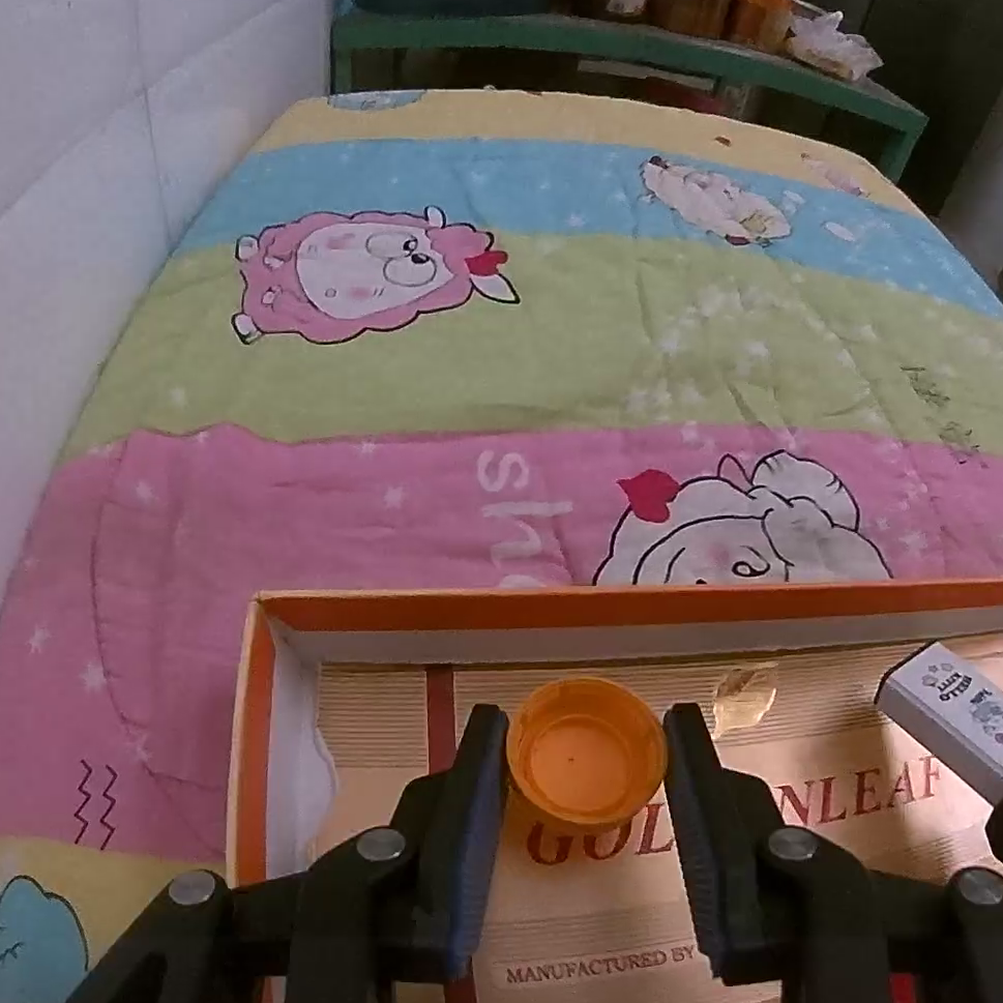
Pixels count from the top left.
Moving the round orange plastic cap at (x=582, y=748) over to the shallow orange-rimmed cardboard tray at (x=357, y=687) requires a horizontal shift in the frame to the left.
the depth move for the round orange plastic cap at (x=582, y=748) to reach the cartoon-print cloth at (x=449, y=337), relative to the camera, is farther
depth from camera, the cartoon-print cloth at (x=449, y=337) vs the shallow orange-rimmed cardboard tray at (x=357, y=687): farther
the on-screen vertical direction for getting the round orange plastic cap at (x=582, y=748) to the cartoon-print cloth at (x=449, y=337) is up
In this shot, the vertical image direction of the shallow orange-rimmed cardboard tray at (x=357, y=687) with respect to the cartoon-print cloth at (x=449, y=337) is down.
